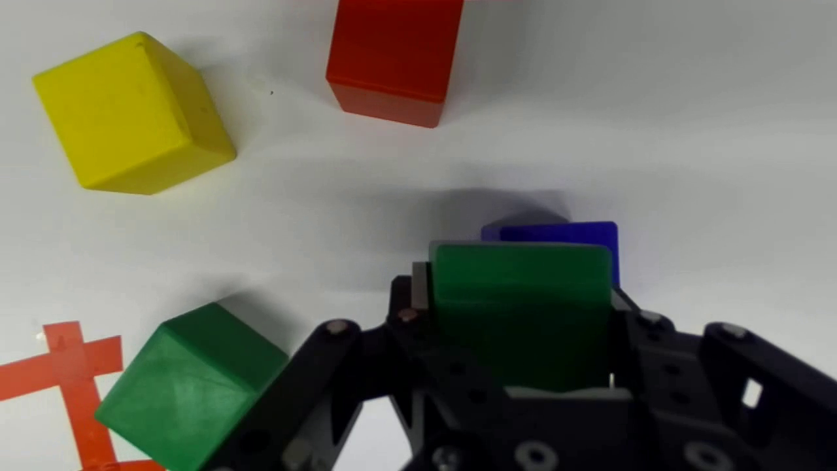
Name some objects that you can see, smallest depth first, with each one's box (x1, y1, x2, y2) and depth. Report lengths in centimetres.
yellow cube: [33, 32, 235, 194]; 18.0 cm
red block: [326, 0, 464, 128]; 18.1 cm
blue cube: [481, 221, 620, 287]; 18.4 cm

